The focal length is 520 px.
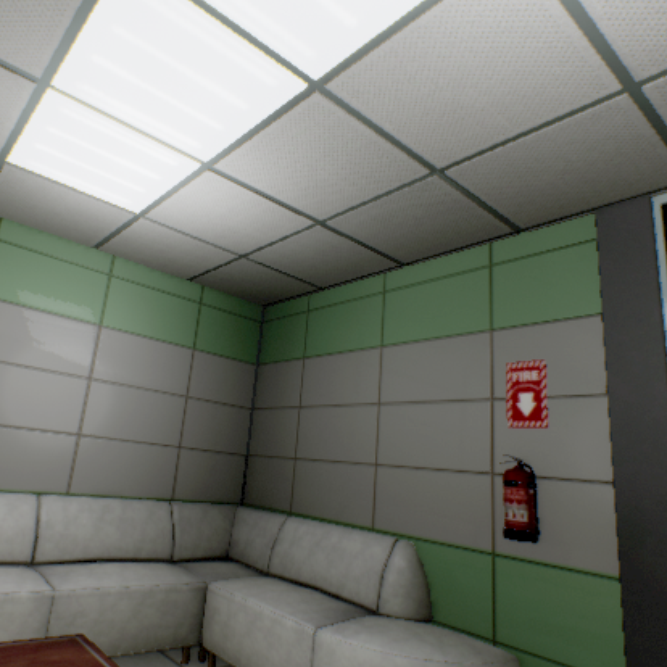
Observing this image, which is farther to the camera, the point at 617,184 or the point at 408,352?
the point at 408,352

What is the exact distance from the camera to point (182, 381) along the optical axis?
504 centimetres

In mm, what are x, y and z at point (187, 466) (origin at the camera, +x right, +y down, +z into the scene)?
(-1460, 1315, 4957)

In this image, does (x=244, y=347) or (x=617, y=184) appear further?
(x=244, y=347)

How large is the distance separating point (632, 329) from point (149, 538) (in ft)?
12.9

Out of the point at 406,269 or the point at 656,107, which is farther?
the point at 406,269

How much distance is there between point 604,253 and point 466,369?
115 cm

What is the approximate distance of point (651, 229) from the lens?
329cm

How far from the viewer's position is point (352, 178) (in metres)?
3.26

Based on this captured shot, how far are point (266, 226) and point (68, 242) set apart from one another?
1.93m

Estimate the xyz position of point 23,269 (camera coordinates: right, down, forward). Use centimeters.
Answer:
(-265, -54, 409)

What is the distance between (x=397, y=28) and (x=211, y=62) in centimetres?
85

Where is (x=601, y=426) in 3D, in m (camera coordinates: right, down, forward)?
(1.53, 0.54, 3.23)

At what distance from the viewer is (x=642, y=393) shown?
10.2 ft

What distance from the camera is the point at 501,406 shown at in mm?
3680

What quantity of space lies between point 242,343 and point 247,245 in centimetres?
161

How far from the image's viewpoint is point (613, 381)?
10.6ft

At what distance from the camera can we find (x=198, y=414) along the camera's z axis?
5124mm

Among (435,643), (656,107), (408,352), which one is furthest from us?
(408,352)

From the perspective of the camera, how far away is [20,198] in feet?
12.1

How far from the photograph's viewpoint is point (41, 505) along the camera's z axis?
3819mm

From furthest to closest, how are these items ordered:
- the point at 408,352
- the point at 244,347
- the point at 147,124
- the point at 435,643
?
1. the point at 244,347
2. the point at 408,352
3. the point at 435,643
4. the point at 147,124

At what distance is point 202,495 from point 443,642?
274 cm
